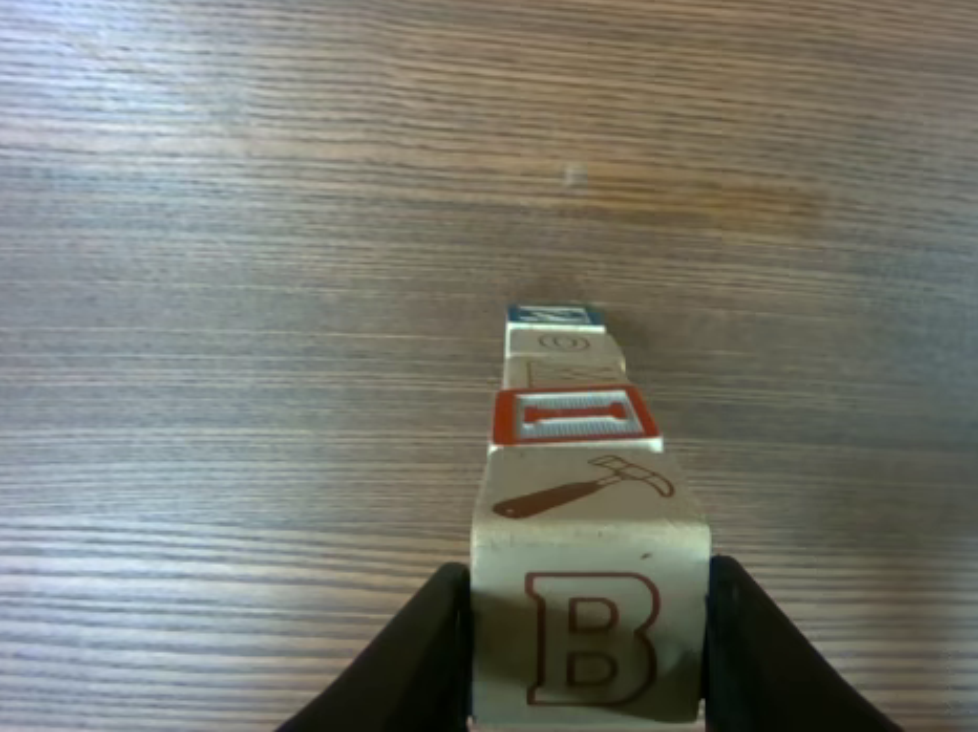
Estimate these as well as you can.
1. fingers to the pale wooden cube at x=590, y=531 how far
Around 14 mm to the pale wooden cube at x=590, y=531.
